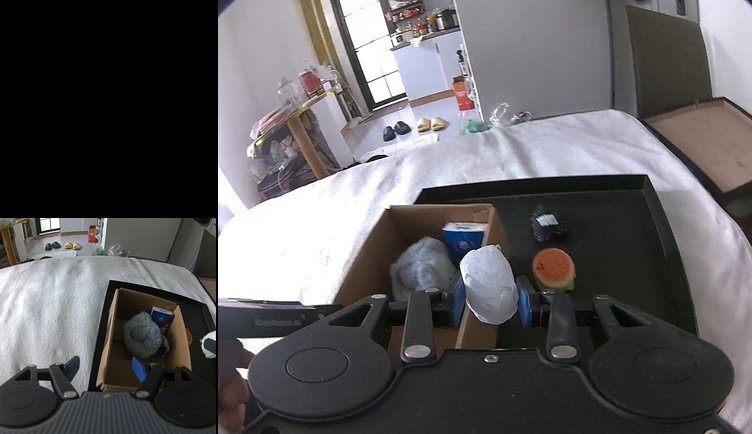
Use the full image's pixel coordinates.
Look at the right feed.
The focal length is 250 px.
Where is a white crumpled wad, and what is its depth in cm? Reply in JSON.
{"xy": [490, 284], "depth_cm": 12.0}
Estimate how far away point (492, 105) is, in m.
1.462
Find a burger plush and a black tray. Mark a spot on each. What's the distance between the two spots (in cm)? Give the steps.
Burger plush: pixel (553, 268), depth ≈ 28.2 cm
Black tray: pixel (651, 266), depth ≈ 28.1 cm
Gap across the image ≈ 14.2 cm
Depth gap = 28.2 - 28.1 = 0.1 cm
Total distance = √(gap across the image² + depth gap²) = √(14.2² + 0.1²) = 14.2 cm
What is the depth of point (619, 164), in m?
0.438
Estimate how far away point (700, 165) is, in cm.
40.3
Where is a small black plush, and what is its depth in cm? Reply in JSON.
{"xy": [549, 223], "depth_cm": 34.9}
